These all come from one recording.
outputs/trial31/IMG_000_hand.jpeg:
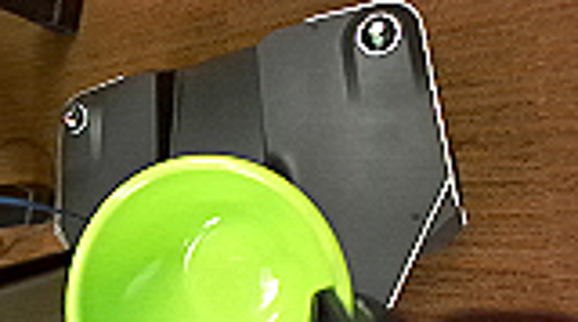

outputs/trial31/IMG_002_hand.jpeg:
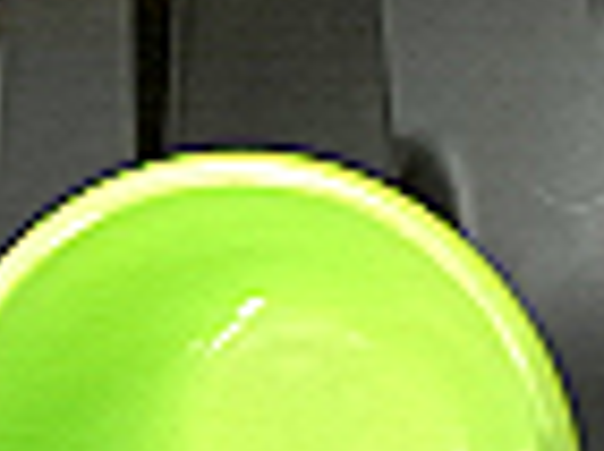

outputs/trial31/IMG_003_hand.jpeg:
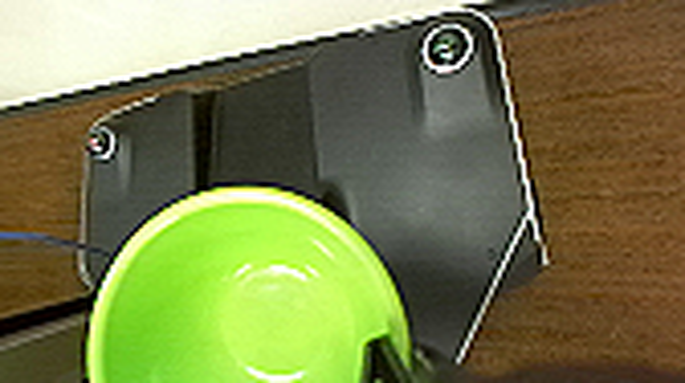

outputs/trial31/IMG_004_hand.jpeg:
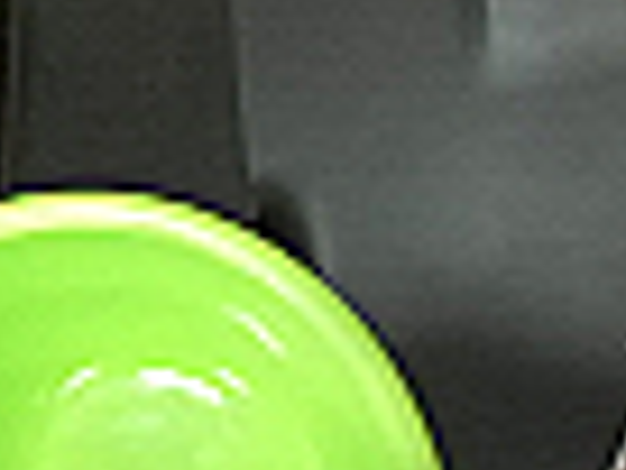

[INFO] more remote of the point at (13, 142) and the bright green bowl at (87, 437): point at (13, 142)
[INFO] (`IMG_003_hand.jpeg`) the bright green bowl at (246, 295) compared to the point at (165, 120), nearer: bright green bowl at (246, 295)
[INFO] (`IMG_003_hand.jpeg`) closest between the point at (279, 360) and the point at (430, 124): point at (279, 360)
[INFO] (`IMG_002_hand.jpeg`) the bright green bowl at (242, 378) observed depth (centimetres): 17.8
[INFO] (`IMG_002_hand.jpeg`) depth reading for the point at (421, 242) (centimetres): 15.3
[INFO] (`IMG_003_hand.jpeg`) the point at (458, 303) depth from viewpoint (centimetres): 37.5
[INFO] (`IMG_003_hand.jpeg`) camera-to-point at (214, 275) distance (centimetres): 18.1
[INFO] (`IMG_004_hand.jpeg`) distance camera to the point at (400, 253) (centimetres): 42.1
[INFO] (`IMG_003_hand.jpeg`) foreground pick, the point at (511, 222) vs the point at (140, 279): point at (140, 279)
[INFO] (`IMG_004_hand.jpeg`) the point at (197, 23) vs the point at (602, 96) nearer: point at (602, 96)
